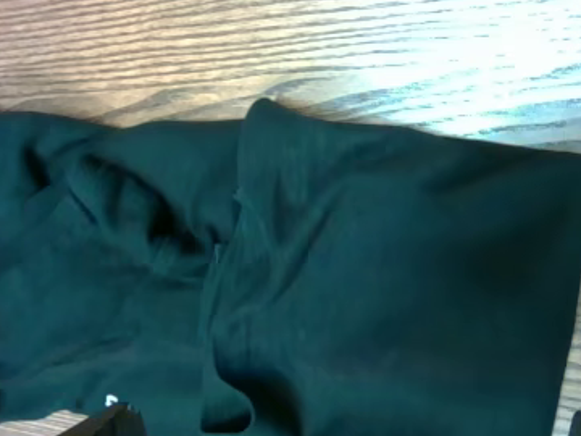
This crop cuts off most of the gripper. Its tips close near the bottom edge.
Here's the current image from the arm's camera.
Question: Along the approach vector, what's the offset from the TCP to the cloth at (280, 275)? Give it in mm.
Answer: 148mm

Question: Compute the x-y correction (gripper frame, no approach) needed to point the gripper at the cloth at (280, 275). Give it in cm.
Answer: 3.7cm to the left; 4.7cm down

